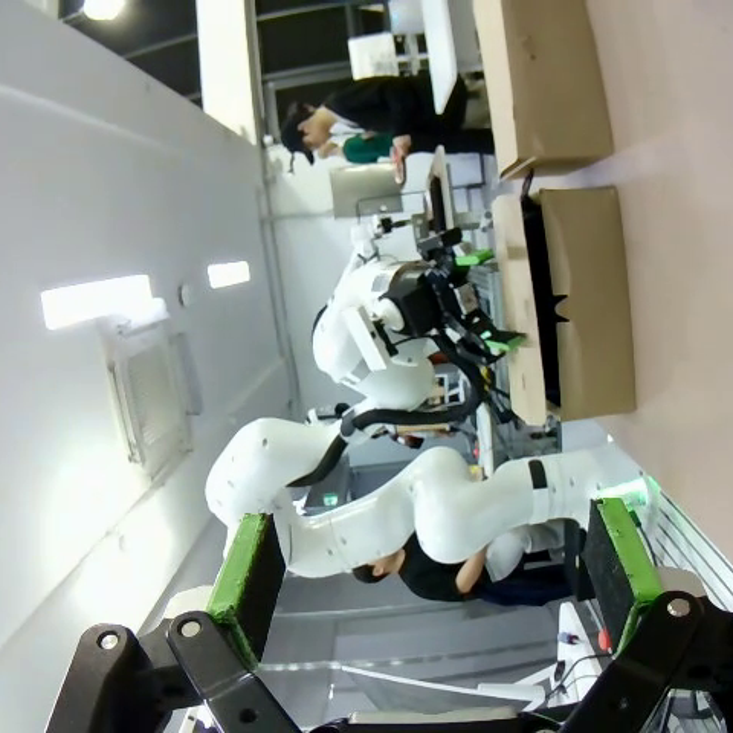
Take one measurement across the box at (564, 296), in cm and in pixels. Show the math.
True size ≈ 23.7 cm
Endpoints: (554, 191), (576, 419)
Size in pixels = √((576 − 554)² + (419 − 191)²) = 229 px
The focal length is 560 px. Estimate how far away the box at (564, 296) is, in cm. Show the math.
Depth = focal length × true size / size in pixels = 560 × 23.7 / 229 = 58.0 cm
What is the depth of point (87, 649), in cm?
8.6
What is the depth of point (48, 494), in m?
1.904
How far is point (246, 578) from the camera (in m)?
0.113
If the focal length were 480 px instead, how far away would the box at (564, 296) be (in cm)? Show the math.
Depth = focal length × true size / size in pixels = 480 × 23.7 / 229 = 49.7 cm
